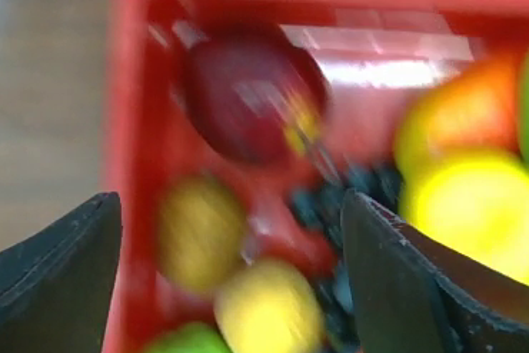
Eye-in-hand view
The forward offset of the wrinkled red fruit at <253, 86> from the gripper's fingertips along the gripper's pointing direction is 11.7 cm.
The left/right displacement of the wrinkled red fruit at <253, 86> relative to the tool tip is 1.1 cm to the right.
